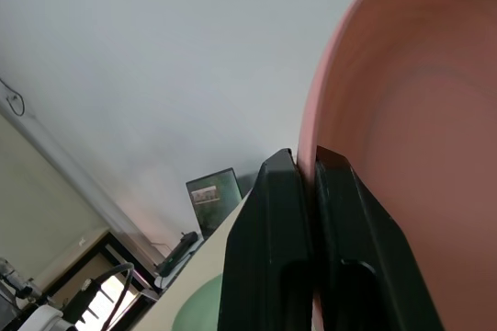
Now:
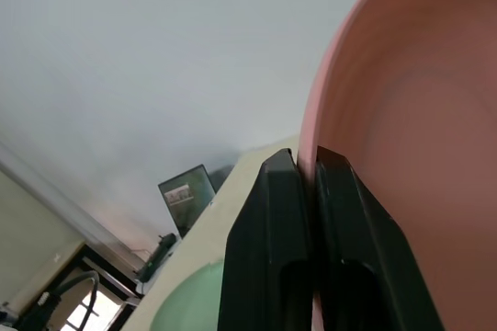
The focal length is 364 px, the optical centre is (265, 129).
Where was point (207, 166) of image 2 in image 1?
[236, 170]
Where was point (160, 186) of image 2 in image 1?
[187, 184]
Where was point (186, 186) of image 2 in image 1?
[214, 187]
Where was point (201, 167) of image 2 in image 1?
[230, 171]
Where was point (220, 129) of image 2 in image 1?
[252, 135]
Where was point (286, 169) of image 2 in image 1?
on the gripper
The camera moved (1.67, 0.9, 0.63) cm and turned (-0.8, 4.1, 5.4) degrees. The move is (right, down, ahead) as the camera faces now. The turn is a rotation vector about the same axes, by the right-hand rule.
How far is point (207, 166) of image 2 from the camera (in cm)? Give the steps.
In image 1: (236, 170)
Lens distortion: small
With the camera's turn undone = (236, 170) rotated by (0.8, -4.1, -5.4) degrees = (213, 169)
Shift in x = 213 - 207 = 6 px, too small to triangulate
Depth: about 109.5 cm
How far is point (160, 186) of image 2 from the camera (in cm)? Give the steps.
In image 1: (187, 184)
Lens distortion: small
With the camera's turn undone = (187, 184) rotated by (0.8, -4.1, -5.4) degrees = (165, 188)
Shift in x = 165 - 160 = 5 px, too small to triangulate
Depth: about 122.3 cm
